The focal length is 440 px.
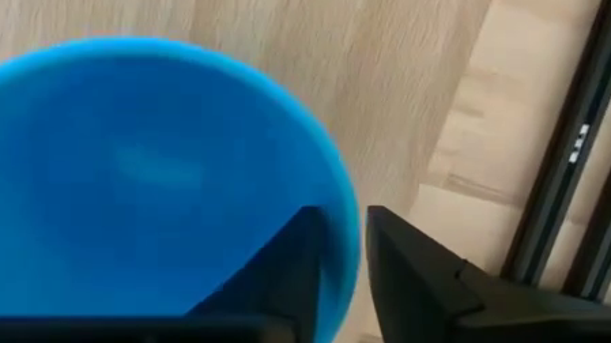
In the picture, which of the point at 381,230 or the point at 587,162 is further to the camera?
the point at 587,162

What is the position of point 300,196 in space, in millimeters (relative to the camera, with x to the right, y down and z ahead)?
(-2, 7, 134)

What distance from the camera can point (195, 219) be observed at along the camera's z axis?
15.3 cm

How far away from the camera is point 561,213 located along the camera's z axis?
13.04 inches

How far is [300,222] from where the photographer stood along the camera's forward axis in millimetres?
94

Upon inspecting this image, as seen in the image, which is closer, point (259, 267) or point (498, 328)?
point (498, 328)

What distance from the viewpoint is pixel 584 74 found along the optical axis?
314 mm

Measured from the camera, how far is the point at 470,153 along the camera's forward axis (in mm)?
335

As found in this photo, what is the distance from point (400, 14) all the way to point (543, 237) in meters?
0.25

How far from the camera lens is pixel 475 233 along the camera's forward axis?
350 millimetres

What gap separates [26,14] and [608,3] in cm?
35.6

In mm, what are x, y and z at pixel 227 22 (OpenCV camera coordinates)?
(-29, -56, 162)

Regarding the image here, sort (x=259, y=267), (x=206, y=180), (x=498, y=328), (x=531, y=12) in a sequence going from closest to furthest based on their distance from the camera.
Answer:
1. (x=498, y=328)
2. (x=259, y=267)
3. (x=206, y=180)
4. (x=531, y=12)

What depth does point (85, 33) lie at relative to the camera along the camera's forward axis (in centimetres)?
16.1

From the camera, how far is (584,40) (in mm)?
317

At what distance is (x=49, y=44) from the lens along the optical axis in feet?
0.53

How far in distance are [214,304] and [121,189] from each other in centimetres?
10.0

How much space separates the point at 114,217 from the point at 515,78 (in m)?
0.29

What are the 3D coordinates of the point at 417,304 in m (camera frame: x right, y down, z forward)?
(0.018, 0.021, 0.072)

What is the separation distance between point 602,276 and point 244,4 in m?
0.35

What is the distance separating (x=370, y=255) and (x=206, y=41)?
107 mm

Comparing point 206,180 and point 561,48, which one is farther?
point 561,48

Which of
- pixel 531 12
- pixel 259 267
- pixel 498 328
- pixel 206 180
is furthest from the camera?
pixel 531 12
